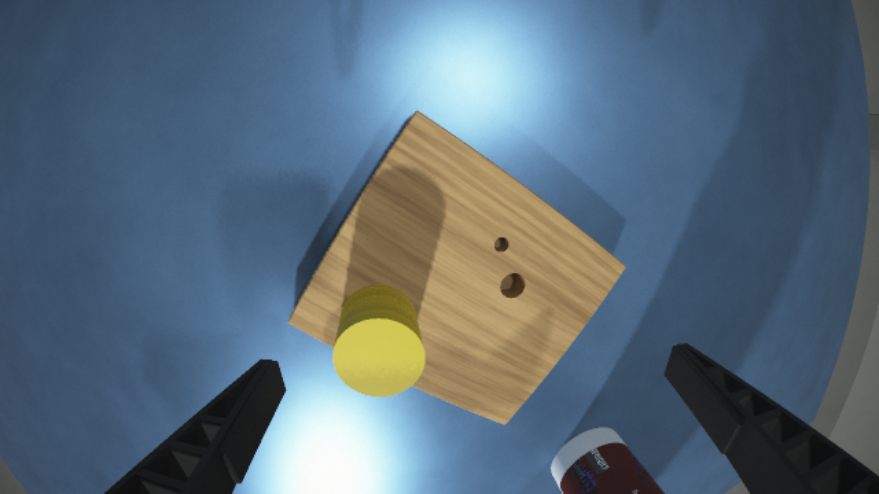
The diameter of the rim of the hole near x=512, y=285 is 1.0 cm.
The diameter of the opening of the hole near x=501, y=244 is 0.6 cm.
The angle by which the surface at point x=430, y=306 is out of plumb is 90°.
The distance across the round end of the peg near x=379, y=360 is 2.9 cm.
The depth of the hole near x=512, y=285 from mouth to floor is 1.0 cm.
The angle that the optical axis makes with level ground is 73°.
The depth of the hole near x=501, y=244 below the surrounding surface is 0.6 cm.
